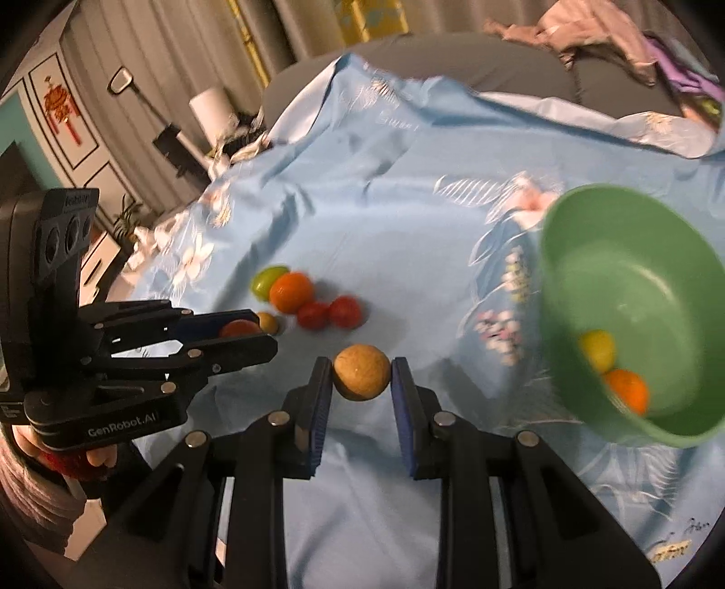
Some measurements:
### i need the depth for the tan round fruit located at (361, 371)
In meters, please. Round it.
~0.11 meters.

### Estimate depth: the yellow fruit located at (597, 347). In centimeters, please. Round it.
~13 centimeters.

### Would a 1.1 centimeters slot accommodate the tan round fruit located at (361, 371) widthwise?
Nope.

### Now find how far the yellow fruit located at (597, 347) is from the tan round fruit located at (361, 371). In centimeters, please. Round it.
~15 centimeters.

